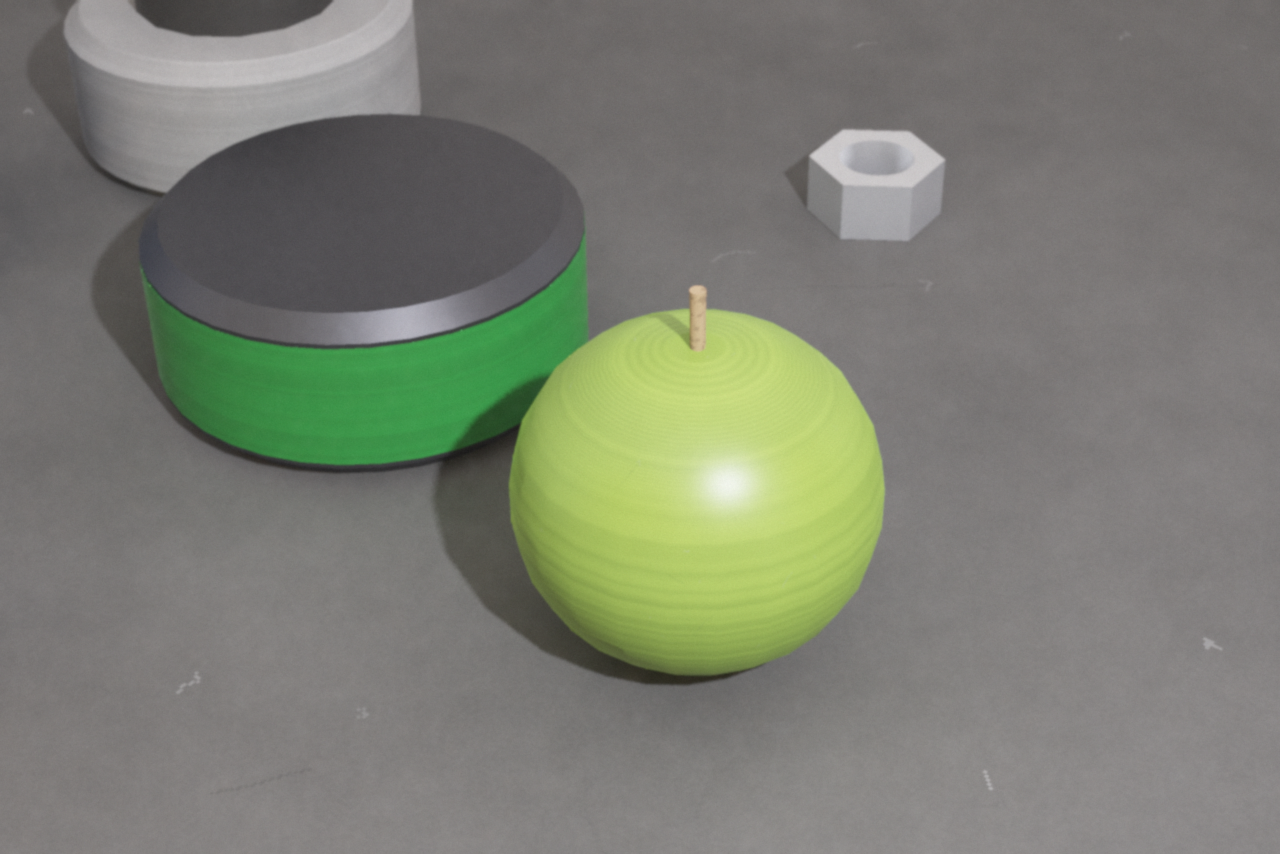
[request] how far away is the nut located at column 875, row 185 from the camera in this shot
(A) 0.44 m
(B) 0.75 m
[reply] (A) 0.44 m
[request] What's the as-the-crow-flies distance from the nut located at column 875, row 185 to the can located at column 365, row 290?
(A) 0.13 m
(B) 0.04 m
(C) 0.07 m
[reply] (A) 0.13 m
[request] Which has the lower depth value, the can located at column 365, row 290 or the surface at column 1062, row 790?
(A) the surface at column 1062, row 790
(B) the can located at column 365, row 290
[reply] (A) the surface at column 1062, row 790
[request] the depth at the surface at column 821, row 720?
(A) 0.17 m
(B) 0.33 m
[reply] (B) 0.33 m
[request] Say how much deeper the surface at column 285, row 227 sits than the surface at column 677, row 617.
(A) 0.13 m
(B) 0.05 m
(C) 0.22 m
(D) 0.08 m
[reply] (D) 0.08 m
